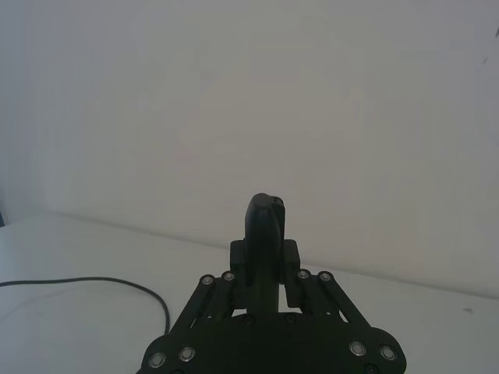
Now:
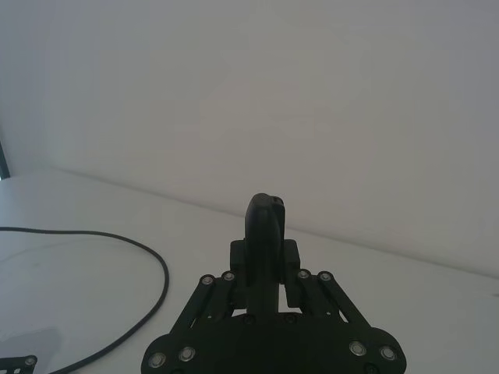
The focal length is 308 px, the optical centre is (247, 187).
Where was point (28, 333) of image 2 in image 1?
out of view
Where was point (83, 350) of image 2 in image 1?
out of view
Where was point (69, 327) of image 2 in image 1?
out of view
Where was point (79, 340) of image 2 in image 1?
out of view
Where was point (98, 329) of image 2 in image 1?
out of view
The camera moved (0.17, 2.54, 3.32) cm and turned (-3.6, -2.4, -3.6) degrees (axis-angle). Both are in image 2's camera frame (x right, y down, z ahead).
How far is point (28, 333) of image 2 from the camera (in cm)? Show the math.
Match in image 1: out of view, so can't triangulate
Estimated depth ~ 24.5 cm
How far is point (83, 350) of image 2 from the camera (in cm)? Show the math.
Match in image 1: out of view, so can't triangulate
Estimated depth ~ 22.9 cm
